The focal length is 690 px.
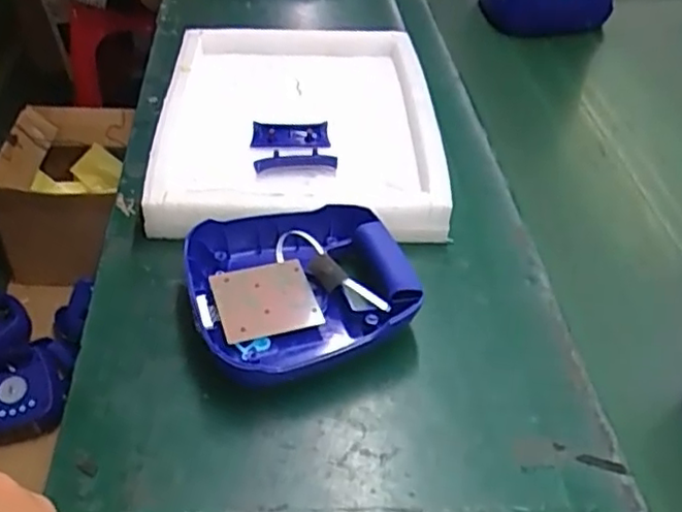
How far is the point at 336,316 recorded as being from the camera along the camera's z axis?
0.56 meters

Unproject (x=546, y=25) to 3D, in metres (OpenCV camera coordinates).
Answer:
(0.288, -0.324, 0.979)

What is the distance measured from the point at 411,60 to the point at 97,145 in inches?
39.24

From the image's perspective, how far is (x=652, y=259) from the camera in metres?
0.82

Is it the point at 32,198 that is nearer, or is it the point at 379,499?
the point at 379,499

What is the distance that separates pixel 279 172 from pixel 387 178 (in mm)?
109

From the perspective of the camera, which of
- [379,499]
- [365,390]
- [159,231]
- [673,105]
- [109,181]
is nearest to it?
[379,499]

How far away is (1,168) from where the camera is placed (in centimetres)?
140.4

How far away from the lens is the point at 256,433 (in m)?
0.50

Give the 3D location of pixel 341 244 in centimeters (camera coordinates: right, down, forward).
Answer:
(0.0, -1.0, 60.3)

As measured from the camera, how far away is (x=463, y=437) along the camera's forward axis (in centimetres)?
50.4

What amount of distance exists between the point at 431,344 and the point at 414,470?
0.393 ft

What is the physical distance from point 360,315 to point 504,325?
0.416 ft

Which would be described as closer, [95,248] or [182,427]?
[182,427]

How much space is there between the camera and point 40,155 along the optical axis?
1527mm

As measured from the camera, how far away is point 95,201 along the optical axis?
55.83 inches

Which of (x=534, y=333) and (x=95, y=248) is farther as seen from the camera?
(x=95, y=248)

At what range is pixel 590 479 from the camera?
493mm

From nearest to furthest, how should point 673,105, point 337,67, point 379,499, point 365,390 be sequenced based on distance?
point 379,499, point 365,390, point 337,67, point 673,105

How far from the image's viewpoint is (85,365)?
53.3 cm

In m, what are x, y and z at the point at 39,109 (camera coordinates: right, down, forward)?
(-0.690, -0.334, 1.536)

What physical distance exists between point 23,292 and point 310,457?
1221 mm

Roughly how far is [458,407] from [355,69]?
1.491ft
